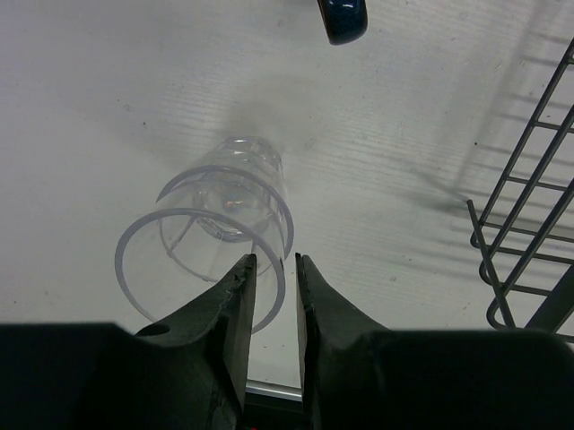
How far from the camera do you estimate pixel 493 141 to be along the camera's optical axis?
0.203 meters

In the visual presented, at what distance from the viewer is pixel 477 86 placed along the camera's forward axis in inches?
7.38

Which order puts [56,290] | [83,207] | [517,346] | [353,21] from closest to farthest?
1. [517,346]
2. [353,21]
3. [83,207]
4. [56,290]

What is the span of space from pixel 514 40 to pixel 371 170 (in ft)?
0.318

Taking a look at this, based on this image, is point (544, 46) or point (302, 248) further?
point (302, 248)

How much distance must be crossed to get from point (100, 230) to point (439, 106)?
0.770ft

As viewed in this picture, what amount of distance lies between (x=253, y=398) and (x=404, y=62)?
30.5 cm

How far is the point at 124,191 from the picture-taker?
22.8 centimetres

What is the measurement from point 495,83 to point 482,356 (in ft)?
0.636

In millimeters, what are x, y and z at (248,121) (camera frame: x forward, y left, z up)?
(202, 25, 56)

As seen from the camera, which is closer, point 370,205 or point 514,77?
point 514,77

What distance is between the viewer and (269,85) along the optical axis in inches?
7.54

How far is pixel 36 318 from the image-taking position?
0.959 feet

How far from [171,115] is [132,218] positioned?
0.080 meters

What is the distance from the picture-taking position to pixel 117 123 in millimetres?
205

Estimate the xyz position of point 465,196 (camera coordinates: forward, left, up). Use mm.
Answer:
(221, -110, 13)

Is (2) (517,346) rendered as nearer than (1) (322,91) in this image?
Yes

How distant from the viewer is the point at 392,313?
27.5 cm

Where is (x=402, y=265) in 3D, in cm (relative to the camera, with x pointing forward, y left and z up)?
(25.1, -7.9, -3.4)

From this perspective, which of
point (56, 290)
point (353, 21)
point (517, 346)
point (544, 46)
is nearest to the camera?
point (517, 346)

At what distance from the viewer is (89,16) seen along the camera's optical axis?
17.8 centimetres

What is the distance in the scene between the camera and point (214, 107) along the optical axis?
0.198 metres

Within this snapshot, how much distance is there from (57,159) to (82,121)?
0.110 feet
